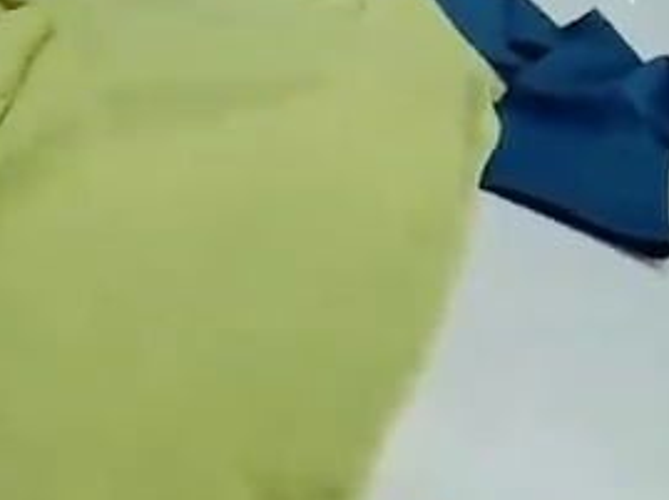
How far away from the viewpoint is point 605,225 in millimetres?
191

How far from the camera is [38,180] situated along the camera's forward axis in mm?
176

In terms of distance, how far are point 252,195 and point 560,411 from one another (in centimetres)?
12.2

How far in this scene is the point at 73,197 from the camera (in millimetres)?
171

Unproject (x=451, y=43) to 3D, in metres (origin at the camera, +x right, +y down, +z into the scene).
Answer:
(0.063, -0.108, 0.254)

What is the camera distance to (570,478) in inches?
5.23

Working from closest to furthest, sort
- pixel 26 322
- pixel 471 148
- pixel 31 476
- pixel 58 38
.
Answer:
pixel 31 476
pixel 26 322
pixel 471 148
pixel 58 38

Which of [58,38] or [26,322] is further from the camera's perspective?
[58,38]

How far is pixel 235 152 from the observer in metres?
0.190

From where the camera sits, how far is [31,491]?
11.1 centimetres

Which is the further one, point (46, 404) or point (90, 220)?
point (90, 220)

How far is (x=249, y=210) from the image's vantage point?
174 mm

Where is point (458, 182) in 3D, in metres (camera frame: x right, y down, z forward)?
(0.046, -0.026, 0.191)

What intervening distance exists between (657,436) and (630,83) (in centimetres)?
16.9

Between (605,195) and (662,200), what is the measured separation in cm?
3.9

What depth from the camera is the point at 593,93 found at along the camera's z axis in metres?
0.224

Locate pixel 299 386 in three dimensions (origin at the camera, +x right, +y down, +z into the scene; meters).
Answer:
(-0.009, 0.037, 0.138)

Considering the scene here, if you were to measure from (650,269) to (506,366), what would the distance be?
8.8cm

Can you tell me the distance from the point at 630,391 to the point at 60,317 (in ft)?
0.609

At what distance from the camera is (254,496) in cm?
11.9

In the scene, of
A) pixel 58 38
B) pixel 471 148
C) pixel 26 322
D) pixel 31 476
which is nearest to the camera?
pixel 31 476

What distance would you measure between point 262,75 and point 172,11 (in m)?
0.084

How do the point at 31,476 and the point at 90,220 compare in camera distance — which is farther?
the point at 90,220
